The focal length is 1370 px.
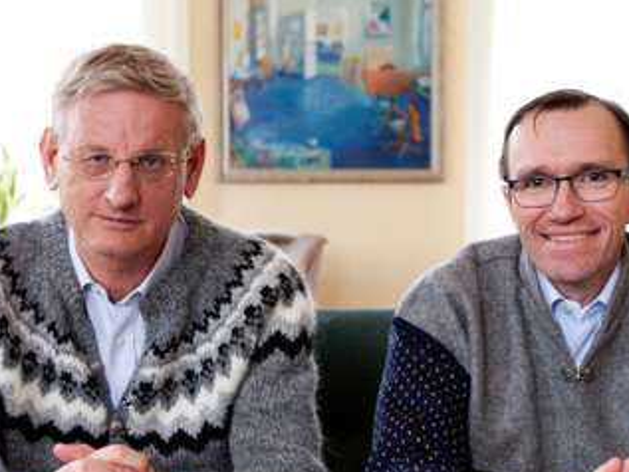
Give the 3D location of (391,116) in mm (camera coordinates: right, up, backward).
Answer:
(359, 556, -6378)

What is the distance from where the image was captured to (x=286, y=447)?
1.87 metres

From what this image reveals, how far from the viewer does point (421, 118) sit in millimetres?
6376

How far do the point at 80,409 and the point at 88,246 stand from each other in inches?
8.8

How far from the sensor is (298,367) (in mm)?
1932

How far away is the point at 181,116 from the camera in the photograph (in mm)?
1932

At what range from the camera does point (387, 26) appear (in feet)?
20.9

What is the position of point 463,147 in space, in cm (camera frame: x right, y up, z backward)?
(70, 41, -642)

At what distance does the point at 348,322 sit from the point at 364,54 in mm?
4175

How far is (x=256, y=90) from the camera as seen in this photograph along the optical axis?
6.37 m

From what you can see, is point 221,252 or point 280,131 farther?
point 280,131

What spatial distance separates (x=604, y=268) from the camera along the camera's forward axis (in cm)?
186

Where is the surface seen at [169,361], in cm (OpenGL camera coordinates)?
(-20, -17, -192)

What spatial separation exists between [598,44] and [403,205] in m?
1.20

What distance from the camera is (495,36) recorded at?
252 inches

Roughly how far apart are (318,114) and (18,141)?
4.44ft

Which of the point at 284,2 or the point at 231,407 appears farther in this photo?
the point at 284,2

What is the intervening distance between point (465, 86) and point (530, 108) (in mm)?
4562

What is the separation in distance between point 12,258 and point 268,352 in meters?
0.39

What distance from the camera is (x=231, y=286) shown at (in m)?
1.98

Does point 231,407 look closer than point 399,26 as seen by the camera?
Yes
